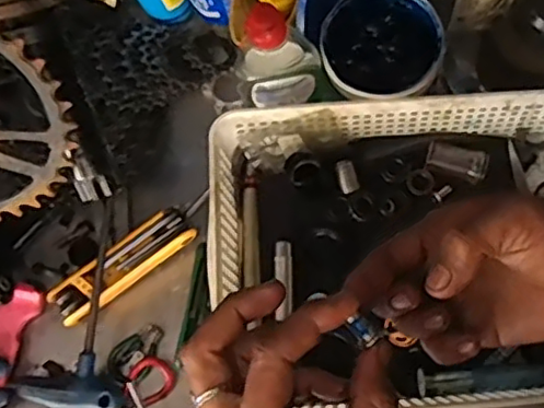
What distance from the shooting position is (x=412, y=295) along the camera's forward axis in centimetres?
34.0

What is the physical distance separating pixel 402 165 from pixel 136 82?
0.839 ft

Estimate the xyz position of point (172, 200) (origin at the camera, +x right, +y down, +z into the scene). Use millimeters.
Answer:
(-90, -3, 617)

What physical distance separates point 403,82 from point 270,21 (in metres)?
0.164

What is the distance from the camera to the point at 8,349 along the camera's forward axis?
1.901 ft

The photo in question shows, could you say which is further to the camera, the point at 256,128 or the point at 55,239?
the point at 55,239

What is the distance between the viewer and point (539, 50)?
1.672 feet

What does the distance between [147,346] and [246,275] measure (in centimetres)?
10.3

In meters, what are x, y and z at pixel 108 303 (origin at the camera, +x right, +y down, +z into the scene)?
(-0.136, 0.085, 0.575)

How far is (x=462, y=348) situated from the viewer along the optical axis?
1.138ft

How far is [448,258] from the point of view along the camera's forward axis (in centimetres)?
30.9

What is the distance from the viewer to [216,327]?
0.318 m

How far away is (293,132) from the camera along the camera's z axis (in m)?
0.559

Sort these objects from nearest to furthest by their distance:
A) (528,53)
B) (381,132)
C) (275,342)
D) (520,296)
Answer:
(275,342) → (520,296) → (528,53) → (381,132)

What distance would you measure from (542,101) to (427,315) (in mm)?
268

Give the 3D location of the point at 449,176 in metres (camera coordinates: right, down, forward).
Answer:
(0.162, -0.025, 0.578)

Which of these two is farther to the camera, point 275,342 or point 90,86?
point 90,86

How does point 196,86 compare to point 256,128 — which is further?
point 196,86

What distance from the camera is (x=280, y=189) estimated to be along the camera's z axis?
1.918ft

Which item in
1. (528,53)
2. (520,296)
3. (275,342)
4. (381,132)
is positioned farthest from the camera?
(381,132)

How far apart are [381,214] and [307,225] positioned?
0.067m

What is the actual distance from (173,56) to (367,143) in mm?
204

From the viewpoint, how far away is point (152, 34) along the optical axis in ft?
2.085
